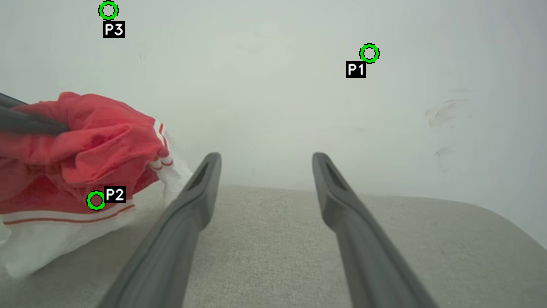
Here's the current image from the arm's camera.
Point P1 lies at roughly 50.0 cm from the camera.
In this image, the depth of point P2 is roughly 18.3 cm.
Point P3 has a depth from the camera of 52.4 cm.
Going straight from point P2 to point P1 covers 54.2 cm.
